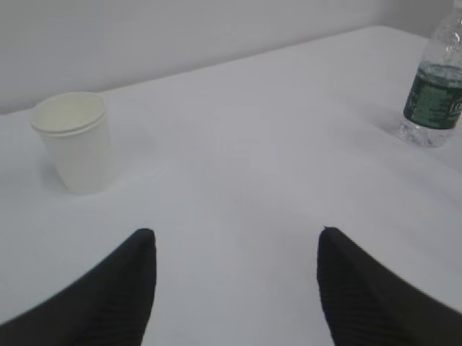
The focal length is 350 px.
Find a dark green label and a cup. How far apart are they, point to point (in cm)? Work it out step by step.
Dark green label: at (434, 104), depth: about 39.9 cm
Cup: at (74, 111), depth: about 37.1 cm
Offset across the image: about 38.8 cm
Depth offset = 39.9 - 37.1 = 2.8 cm
Total distance = sqrt(offset across the image^2 + depth offset^2) = sqrt(38.8^2 + 2.8^2) = 38.9 cm
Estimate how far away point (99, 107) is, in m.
0.359
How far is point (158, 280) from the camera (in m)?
0.291
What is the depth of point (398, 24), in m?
0.879
